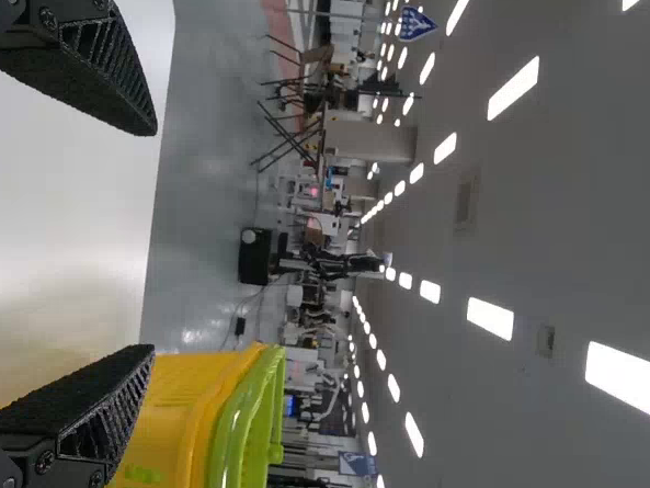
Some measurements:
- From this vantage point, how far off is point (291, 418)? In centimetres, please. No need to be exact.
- Around 903 cm.
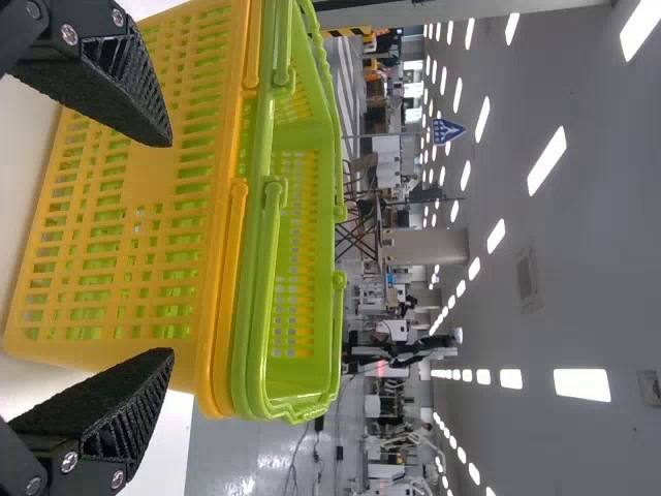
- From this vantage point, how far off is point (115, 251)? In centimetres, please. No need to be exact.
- Around 28 cm.
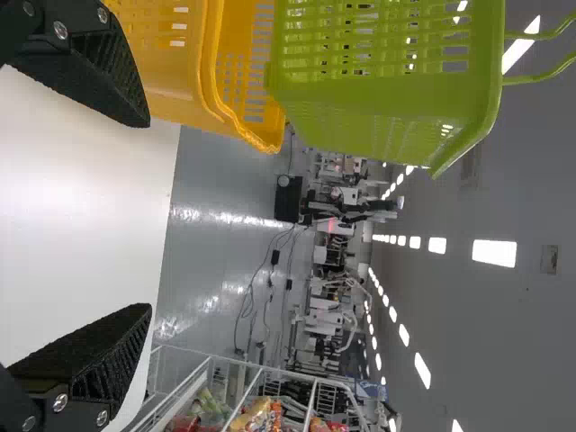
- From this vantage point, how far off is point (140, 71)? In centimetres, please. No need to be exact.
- Around 26 cm.
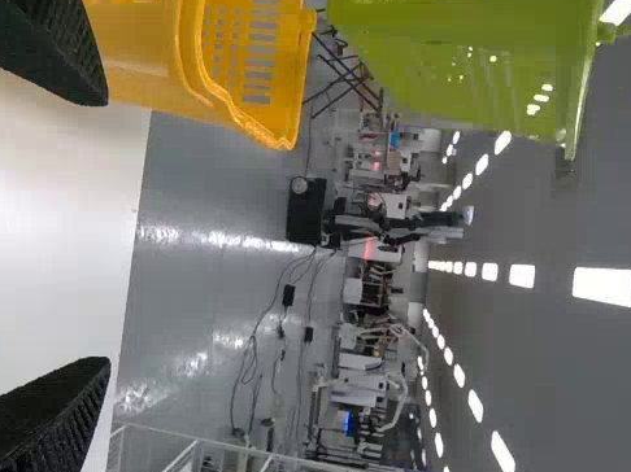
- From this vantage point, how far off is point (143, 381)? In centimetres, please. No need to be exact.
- Around 221 cm.
